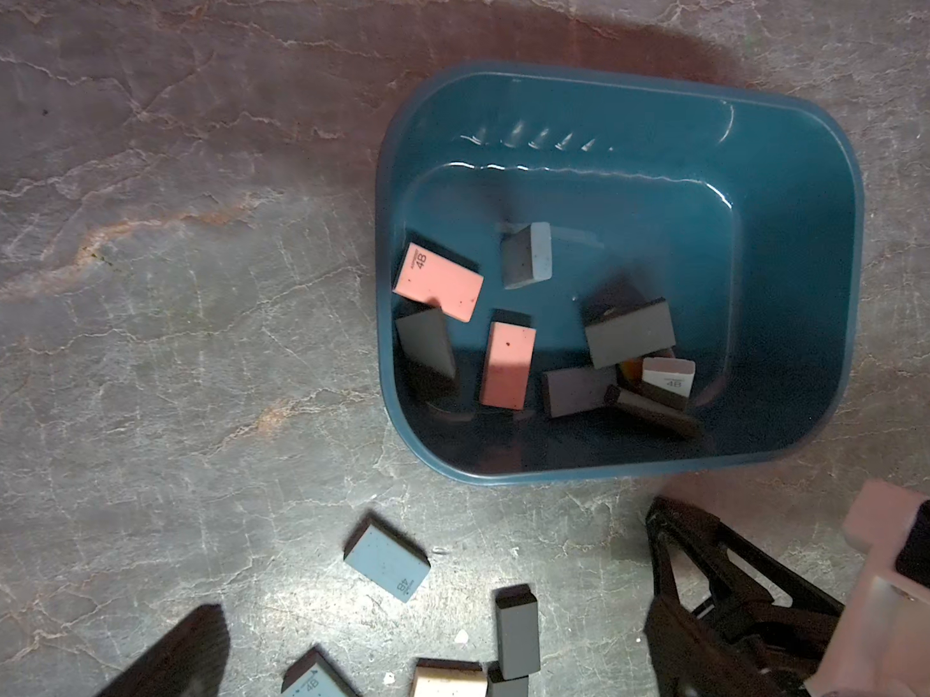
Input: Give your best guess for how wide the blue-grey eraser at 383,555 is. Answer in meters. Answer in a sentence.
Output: To fit around the blue-grey eraser at 383,555, the fingers should spread 0.026 m.
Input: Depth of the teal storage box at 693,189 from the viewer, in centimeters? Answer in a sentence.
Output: The depth of the teal storage box at 693,189 is 26.1 cm.
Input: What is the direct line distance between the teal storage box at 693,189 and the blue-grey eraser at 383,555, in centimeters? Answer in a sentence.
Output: Taking depth into account, the teal storage box at 693,189 and the blue-grey eraser at 383,555 are 27.5 cm apart.
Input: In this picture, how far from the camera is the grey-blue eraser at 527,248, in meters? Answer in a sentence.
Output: Seen from the camera, the grey-blue eraser at 527,248 lies at a depth of 0.206 m.
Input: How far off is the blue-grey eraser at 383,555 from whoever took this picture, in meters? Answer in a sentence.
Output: From the lens, the blue-grey eraser at 383,555 is about 0.240 m away.
